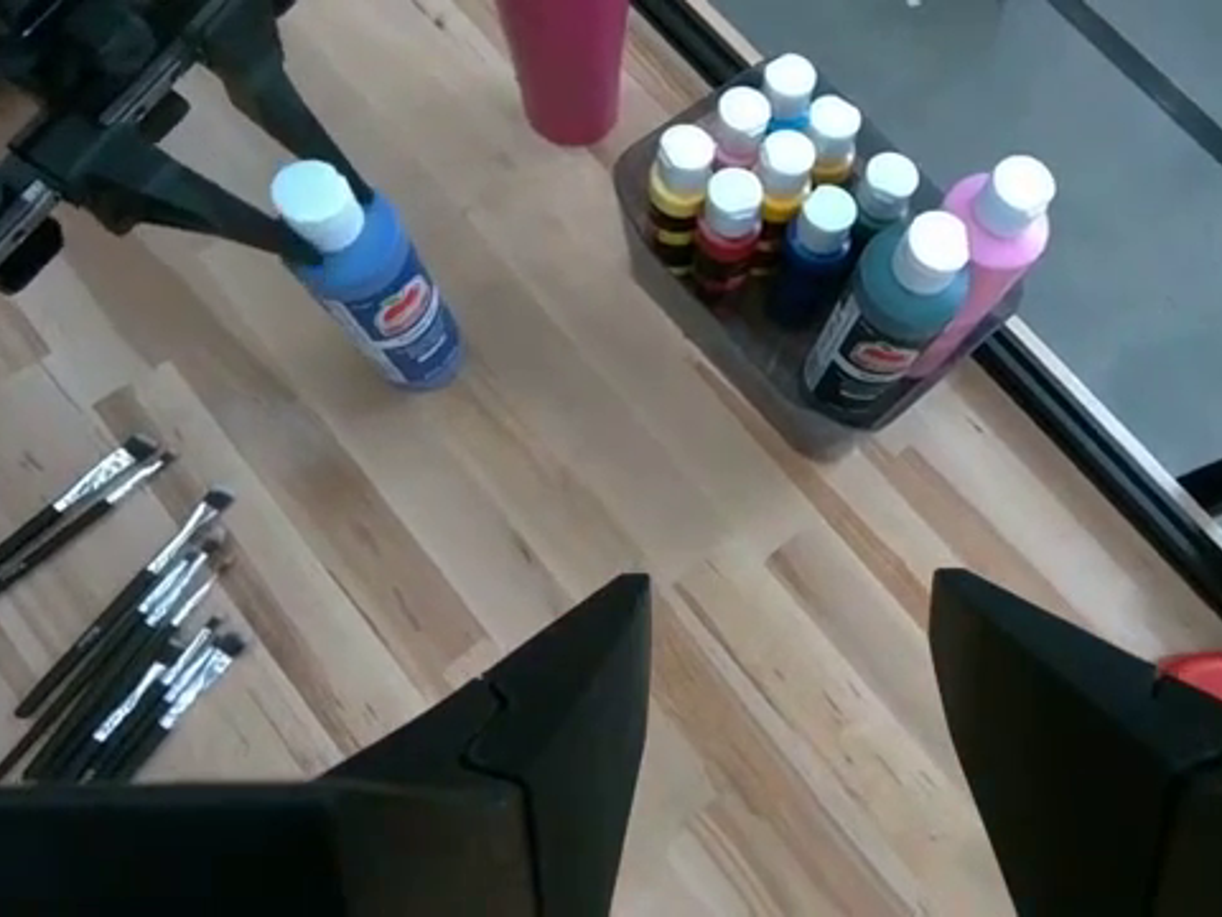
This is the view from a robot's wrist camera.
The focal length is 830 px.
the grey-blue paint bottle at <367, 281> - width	1.7 inches.
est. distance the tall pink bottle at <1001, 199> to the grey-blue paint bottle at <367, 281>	10.5 inches.
